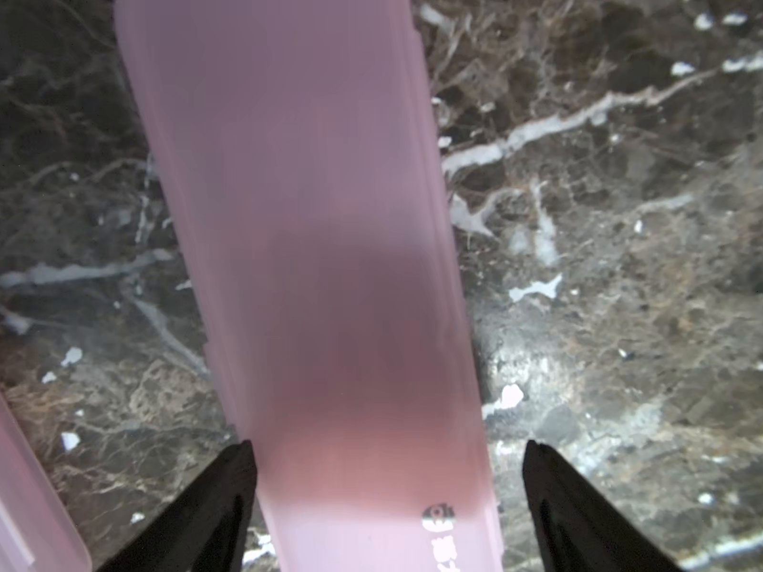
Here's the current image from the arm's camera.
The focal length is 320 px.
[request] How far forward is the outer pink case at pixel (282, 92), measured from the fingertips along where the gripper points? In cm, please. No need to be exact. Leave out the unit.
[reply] 5
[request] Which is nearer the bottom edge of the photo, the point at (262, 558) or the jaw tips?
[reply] the point at (262, 558)
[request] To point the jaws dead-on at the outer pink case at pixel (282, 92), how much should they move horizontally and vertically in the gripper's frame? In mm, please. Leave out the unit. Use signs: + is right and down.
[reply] (-34, -91)
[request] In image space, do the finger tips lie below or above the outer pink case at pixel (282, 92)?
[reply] below
